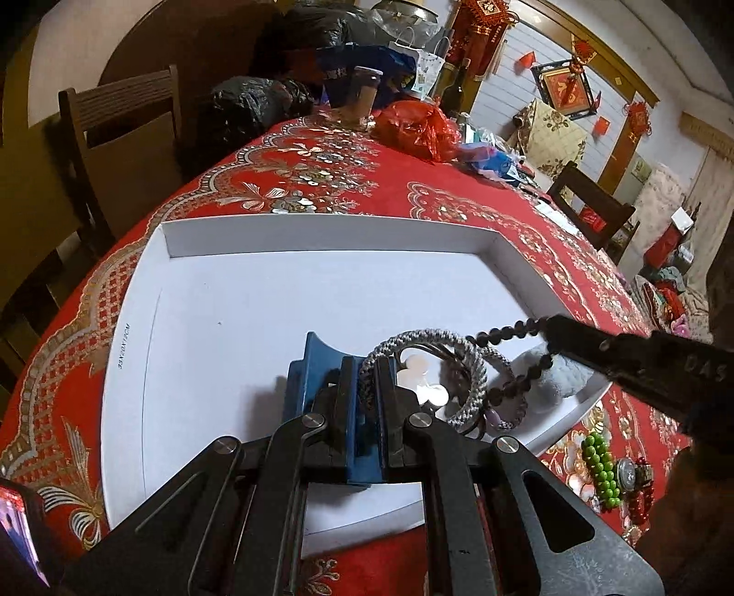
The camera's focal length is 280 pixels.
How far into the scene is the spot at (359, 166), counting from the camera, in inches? about 16.9 in
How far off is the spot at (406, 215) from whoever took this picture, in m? about 0.335 m
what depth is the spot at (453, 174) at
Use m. about 0.547 m
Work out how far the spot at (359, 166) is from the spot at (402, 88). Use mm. about 488 mm
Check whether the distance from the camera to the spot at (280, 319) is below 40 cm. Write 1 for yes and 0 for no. 1
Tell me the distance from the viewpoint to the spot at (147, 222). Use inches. about 8.5 in
